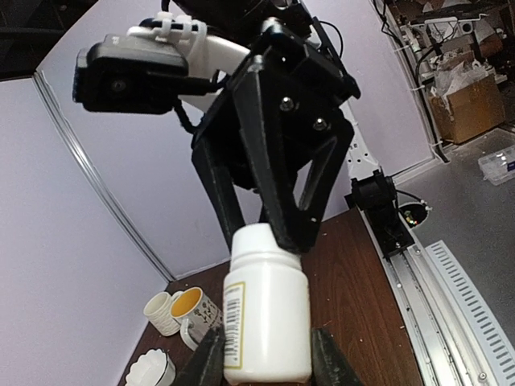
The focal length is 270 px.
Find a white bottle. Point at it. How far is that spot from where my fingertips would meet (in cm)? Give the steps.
Where the fingertips would meet: pixel (267, 341), depth ≈ 9.3 cm
White bottle: pixel (269, 322), depth ≈ 8.1 cm
Ahead = object depth - fingertip depth = 8.1 - 9.3 = -1.2 cm
Right of the fingertips ≈ 0.0 cm
Down from the fingertips ≈ -1.4 cm
Total distance = sqrt(ahead^2 + right^2 + down^2) = sqrt((-1.2)^2 + 0.0^2 + (-1.4)^2) = 1.8 cm
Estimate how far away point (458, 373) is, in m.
0.24
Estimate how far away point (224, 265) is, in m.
0.82
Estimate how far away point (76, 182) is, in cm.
76.8
